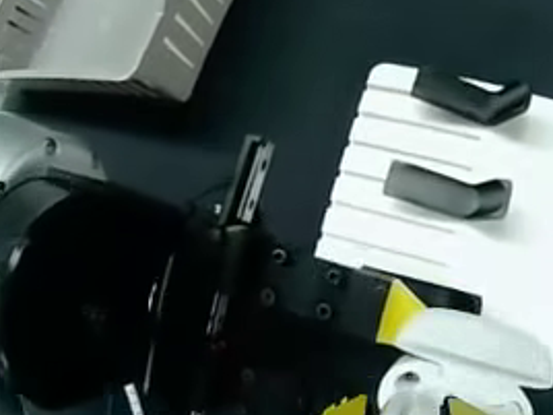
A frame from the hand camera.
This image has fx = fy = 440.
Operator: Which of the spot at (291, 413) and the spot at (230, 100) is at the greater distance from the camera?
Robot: the spot at (230, 100)
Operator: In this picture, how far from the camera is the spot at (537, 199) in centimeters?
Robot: 21.6 cm
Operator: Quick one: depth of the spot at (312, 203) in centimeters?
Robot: 28.2 cm
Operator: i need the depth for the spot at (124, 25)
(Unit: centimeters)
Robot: 41.1 cm
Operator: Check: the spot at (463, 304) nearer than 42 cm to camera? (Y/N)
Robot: Y
